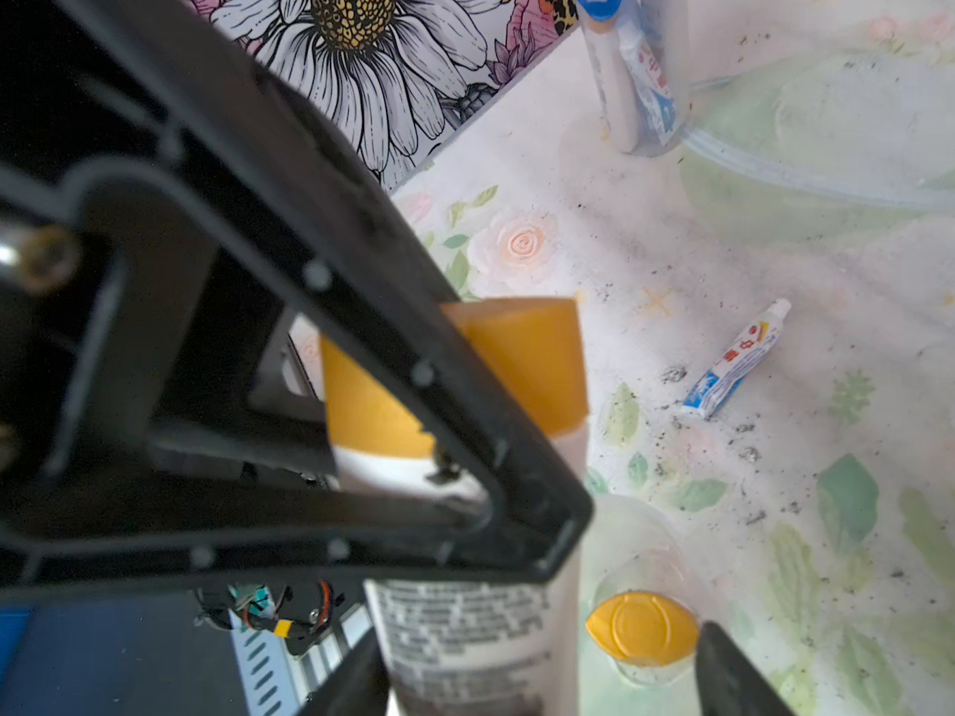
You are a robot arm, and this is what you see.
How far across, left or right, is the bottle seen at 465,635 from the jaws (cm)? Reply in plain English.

Taken left-right from the claw, the bottle seen at 465,635 is located 1.2 cm to the left.

